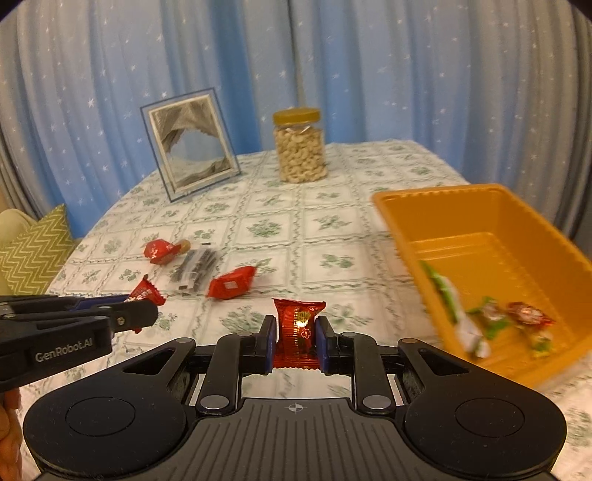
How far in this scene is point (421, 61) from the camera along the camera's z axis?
0.633 m

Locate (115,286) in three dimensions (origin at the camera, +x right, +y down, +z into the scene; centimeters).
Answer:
(-26.2, 4.5, 34.3)

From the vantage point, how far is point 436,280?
234mm

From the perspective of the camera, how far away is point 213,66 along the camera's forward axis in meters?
0.652

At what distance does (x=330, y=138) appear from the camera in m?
0.803

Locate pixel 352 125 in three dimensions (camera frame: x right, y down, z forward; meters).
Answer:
(0.175, -0.398, 0.769)

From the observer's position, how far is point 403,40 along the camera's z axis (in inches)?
21.35

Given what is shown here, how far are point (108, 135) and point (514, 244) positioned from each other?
1.124 m

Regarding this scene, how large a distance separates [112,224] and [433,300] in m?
0.602

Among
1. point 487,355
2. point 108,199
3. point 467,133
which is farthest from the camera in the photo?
point 108,199

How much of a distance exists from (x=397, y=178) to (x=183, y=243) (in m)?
0.399

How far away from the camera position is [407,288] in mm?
278

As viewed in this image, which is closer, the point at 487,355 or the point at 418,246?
the point at 487,355

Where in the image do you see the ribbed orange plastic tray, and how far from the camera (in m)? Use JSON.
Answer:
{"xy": [518, 221], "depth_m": 0.269}

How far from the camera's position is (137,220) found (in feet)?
1.640

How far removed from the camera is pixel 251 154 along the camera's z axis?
75.0cm

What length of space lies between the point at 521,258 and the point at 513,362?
6.09 inches

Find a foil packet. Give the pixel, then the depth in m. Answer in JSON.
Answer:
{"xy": [298, 331], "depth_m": 0.130}
